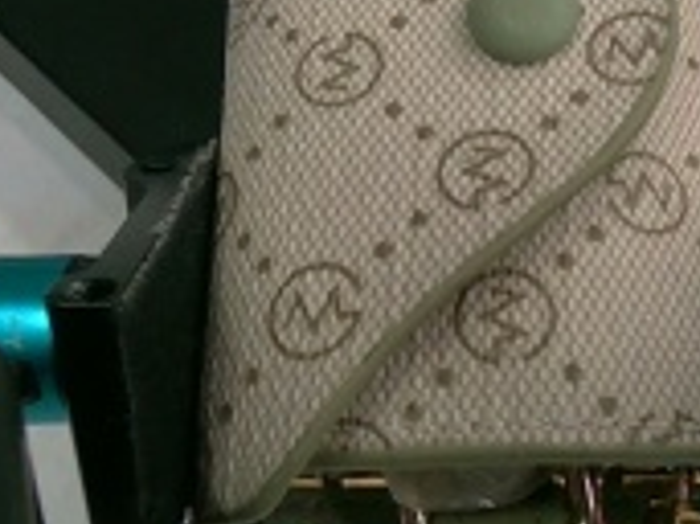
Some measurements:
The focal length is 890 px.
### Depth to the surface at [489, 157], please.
Somewhere near 88 mm.

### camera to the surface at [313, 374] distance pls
Close to 85 mm.

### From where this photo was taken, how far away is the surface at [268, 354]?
Looks like 87 mm.

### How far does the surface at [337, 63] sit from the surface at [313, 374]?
~33 mm

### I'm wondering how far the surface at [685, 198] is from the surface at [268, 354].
My estimate is 45 mm.

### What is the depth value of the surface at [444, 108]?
Somewhere near 91 mm.

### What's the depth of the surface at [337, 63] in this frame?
Roughly 94 mm from the viewpoint.

